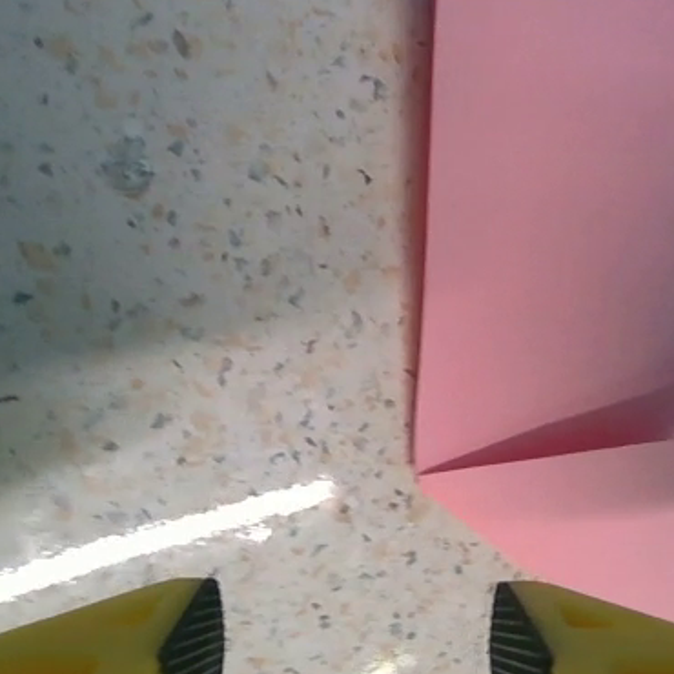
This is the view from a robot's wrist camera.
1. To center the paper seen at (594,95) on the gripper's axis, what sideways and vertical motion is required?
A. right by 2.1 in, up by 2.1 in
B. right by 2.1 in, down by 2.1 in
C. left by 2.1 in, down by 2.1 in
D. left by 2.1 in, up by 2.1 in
A
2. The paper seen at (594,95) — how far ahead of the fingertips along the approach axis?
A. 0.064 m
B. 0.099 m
B
